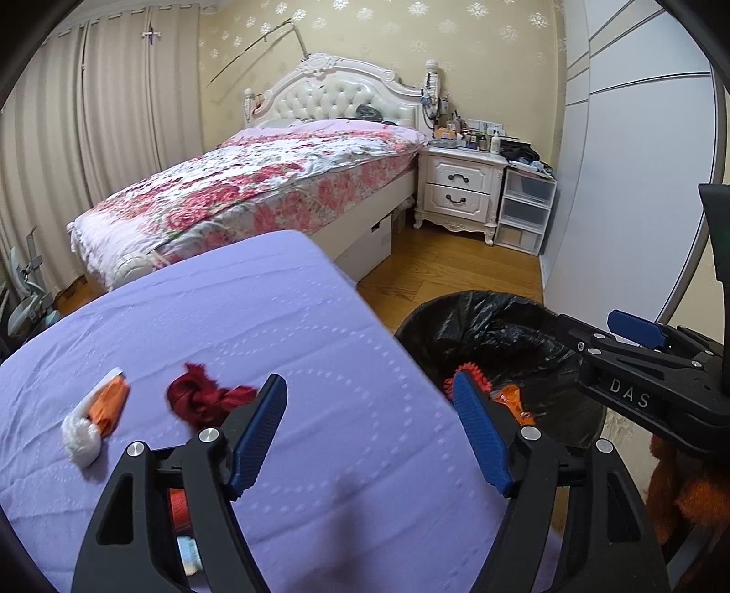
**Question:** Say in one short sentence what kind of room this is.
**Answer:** It is a bedroom.

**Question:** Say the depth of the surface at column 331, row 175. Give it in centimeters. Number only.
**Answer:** 86.4

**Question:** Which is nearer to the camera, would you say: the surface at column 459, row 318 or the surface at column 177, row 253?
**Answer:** surface at column 459, row 318

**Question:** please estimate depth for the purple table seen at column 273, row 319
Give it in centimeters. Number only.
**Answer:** 23.5

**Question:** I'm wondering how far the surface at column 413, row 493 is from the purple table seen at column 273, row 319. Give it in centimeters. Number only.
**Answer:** 17.7

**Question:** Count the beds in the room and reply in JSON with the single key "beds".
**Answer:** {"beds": 1}

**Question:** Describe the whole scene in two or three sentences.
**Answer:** A black gripper with blue pads on its fingers reaches over a table with a purple cover, where a few small crumpled items lie. Beside the table is a bin lined with a black bag that already holds a couple of red and orange items. Behind them are a bed with a floral cover, a white nightstand crowded with bottles, and long beige curtains.

